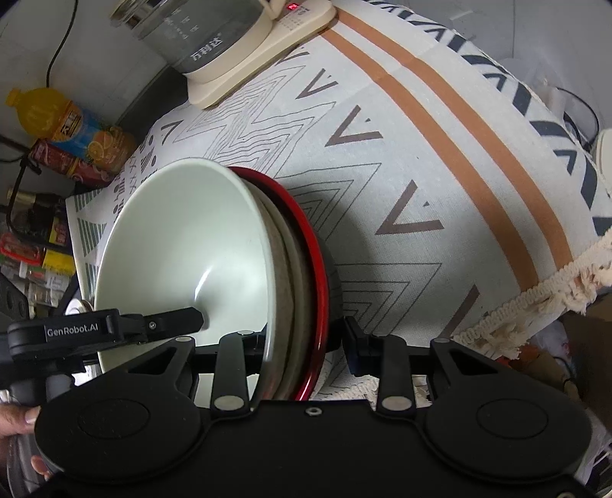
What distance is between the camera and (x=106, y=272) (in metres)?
0.15

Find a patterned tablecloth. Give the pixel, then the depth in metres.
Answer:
(439,161), 0.176 metres

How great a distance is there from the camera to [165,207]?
157 mm

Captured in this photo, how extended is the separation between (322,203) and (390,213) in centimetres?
5.1

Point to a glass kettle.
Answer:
(191, 34)

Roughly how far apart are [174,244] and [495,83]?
27.0 cm

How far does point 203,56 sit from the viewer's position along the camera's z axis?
254mm

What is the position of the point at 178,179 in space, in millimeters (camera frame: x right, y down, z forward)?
(-74, -40, 141)

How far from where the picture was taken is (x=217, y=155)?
0.919 feet

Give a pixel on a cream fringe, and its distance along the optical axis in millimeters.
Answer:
(536,295), 135 millimeters

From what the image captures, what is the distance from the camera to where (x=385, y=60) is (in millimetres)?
214

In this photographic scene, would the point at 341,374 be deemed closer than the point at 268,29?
Yes

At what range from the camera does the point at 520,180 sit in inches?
5.82

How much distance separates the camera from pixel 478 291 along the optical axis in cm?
15.1

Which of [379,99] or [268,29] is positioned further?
[268,29]

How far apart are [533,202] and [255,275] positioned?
0.620 ft

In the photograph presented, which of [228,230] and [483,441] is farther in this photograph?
[228,230]

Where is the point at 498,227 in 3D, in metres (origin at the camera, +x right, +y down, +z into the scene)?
(0.116, -0.015, 0.151)

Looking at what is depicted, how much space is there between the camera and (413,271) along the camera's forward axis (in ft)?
0.56

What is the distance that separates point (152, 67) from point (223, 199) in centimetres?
41.8
